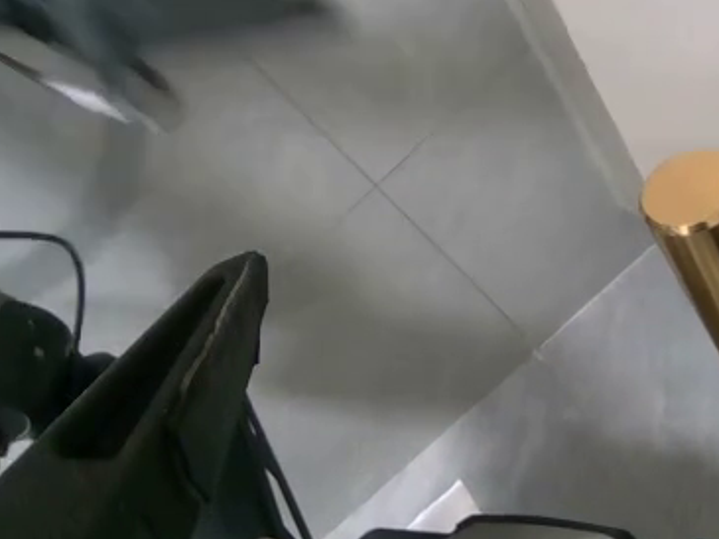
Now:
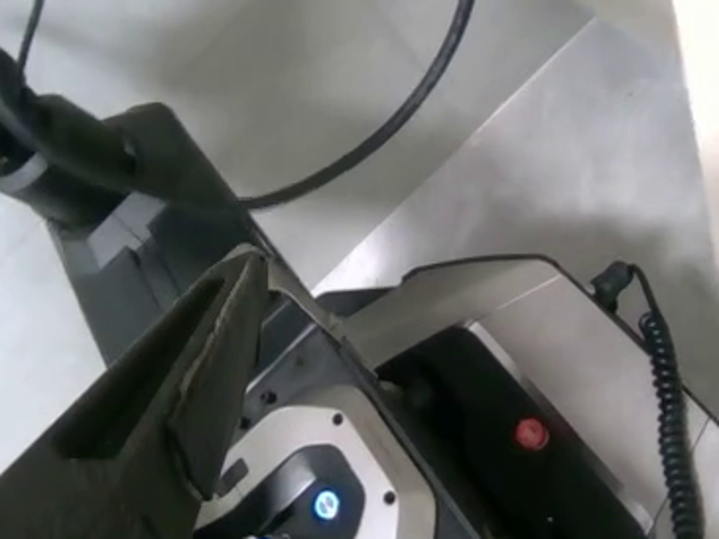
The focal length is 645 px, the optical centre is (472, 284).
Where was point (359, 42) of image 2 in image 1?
[412, 271]
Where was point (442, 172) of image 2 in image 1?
[506, 381]
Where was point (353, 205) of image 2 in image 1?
[413, 411]
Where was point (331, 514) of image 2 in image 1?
out of view
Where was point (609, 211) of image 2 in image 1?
[683, 455]
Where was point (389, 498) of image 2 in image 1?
out of view
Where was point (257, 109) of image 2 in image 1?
[308, 334]
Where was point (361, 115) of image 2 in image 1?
[416, 334]
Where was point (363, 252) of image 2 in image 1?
[421, 459]
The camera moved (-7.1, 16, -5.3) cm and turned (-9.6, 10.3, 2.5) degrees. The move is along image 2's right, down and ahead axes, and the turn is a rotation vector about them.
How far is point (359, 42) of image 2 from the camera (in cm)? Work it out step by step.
In image 1: (412, 271)
Lens distortion: small
With the camera's turn undone = (412, 271) rotated by (9.6, -10.3, -2.5) degrees = (286, 164)
Parallax in y = 164 - 42 = 122 px
Pixels from centre = 164 - 284 = -120 px
Depth = (focal length × move down - pixels from centre × move ahead) / parallax = (645 × 16 - (-120) × (-5.3)) / 122 = (10320 - 636) / 122 = 9684 / 122 = 79.4 cm
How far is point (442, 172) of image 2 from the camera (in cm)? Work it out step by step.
In image 1: (506, 381)
Lens distortion: small
With the camera's turn undone = (506, 381) rotated by (9.6, -10.3, -2.5) degrees = (391, 273)
Parallax in y = 273 - 172 = 101 px
Pixels from centre = 273 - 284 = -11 px
Depth = (focal length × move down - pixels from centre × move ahead) / parallax = (645 × 16 - (-11) × (-5.3)) / 101 = (10320 - 58.3) / 101 = 10261.7 / 101 = 101.6 cm
